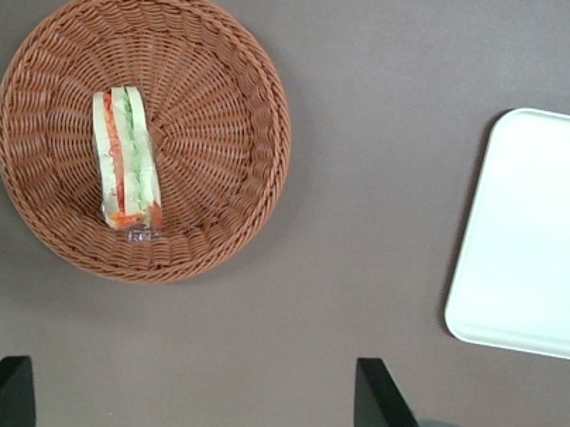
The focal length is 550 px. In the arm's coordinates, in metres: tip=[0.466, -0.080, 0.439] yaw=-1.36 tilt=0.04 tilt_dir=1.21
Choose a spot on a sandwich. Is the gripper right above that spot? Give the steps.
Sandwich: pixel (127, 158)
Where the gripper would land: (239, 182)
Gap right in the image ≈ -0.101 m
Gap up in the image ≈ 0.032 m
Image right, in the arm's axes = (cos(yaw), sin(yaw)) = (cos(-1.36), sin(-1.36)) = (0.209, -0.978)
Image up, in the arm's axes = (-sin(yaw), cos(yaw)) = (0.978, 0.209)
Move = gap right × image right + gap up × image up = -0.101 × (0.209, -0.978) + 0.032 × (0.978, 0.209) = (0.010, 0.105) m
Goal = tip + move = (0.466, -0.080) + (0.010, 0.105) = (0.476, 0.025) m
Length of the move = √(0.010² + 0.105²) = 0.105 m
Lined up (within 0.02 m)? 0.105 ≥ 0.02, so no
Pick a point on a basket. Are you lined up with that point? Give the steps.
Basket: pixel (215, 134)
Where the gripper would land: (239, 182)
Gap right in the image ≈ -0.025 m
Gap up in the image ≈ 0.050 m
Image right, in the arm's axes = (cos(yaw), sin(yaw)) = (cos(-1.36), sin(-1.36)) = (0.209, -0.978)
Image up, in the arm's axes = (-sin(yaw), cos(yaw)) = (0.978, 0.209)
Move = gap right × image right + gap up × image up = -0.025 × (0.209, -0.978) + 0.050 × (0.978, 0.209) = (0.044, 0.035) m
Goal = tip + move = (0.466, -0.080) + (0.044, 0.035) = (0.510, -0.045) m
Length of the move = √(0.044² + 0.035²) = 0.056 m
Lined up (within 0.02 m)? 0.056 ≥ 0.02, so no
